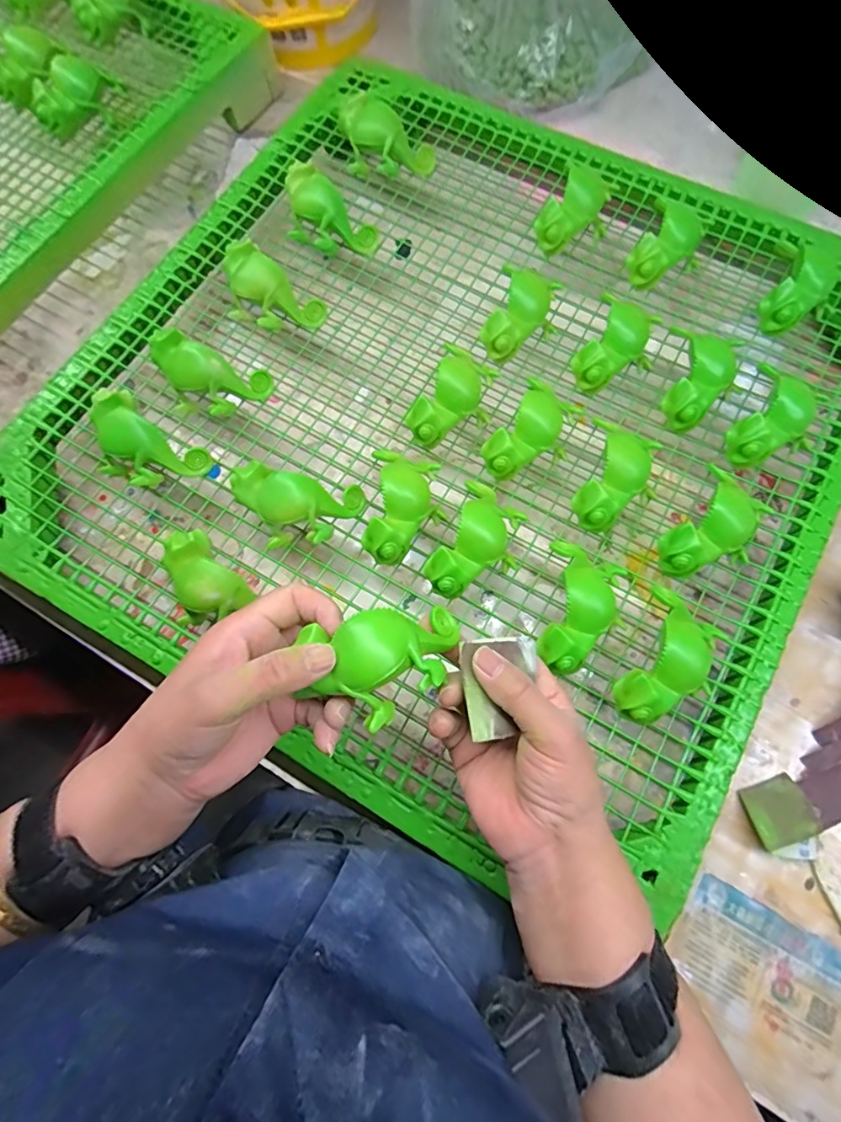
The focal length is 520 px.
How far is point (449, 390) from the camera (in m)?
0.396
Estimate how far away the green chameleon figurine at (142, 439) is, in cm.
40.3
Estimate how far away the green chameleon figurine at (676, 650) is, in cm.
35.1
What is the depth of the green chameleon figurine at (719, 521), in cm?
37.6
